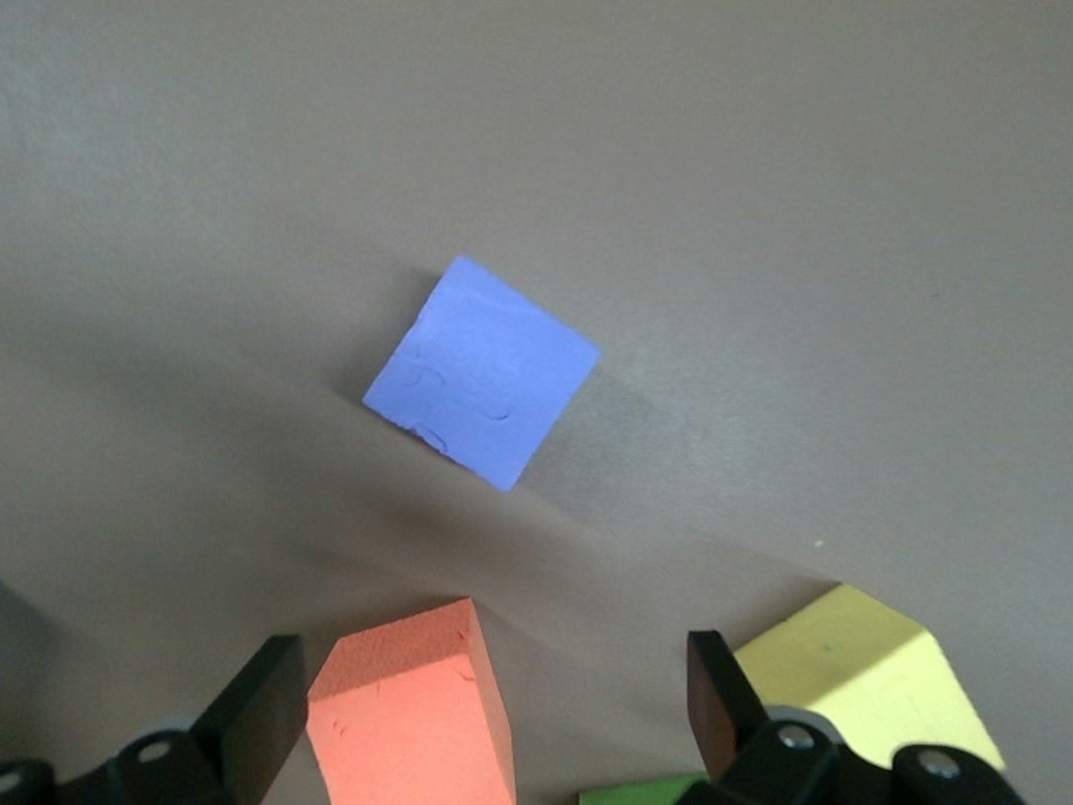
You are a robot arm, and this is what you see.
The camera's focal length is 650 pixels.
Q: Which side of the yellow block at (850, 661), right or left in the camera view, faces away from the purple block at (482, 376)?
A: right
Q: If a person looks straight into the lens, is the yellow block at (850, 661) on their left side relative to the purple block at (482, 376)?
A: yes
